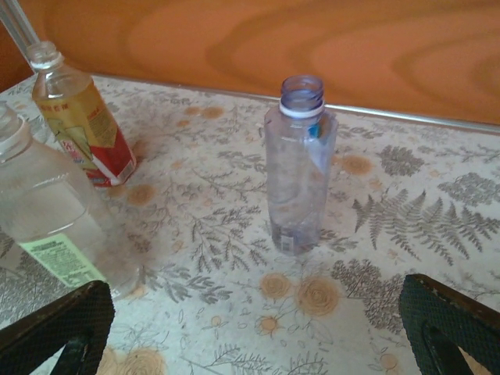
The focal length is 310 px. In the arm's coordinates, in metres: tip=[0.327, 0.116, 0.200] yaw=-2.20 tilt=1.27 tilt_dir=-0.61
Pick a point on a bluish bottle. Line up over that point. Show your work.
Bluish bottle: at (299, 168)
Spot straight below the gripper: below the picture
Error right in the picture: about 0.029 m
Error up in the picture: about 0.130 m
Picture right, in the arm's axes = (cos(yaw), sin(yaw)) = (cos(-2.20), sin(-2.20)) = (-0.589, -0.808)
Picture up, in the arm's axes = (-sin(yaw), cos(yaw)) = (0.808, -0.589)
Move = error right * picture right + error up * picture up = 0.029 * (-0.589, -0.808) + 0.130 * (0.808, -0.589) = (0.088, -0.100) m
Goal = tip + move = (0.327, 0.116) + (0.088, -0.100) = (0.415, 0.016) m
Length of the move = sqrt(0.088^2 + (-0.100)^2) = 0.133 m
Lined up to begin with (within 0.02 m)? 0.133 >= 0.02, so no
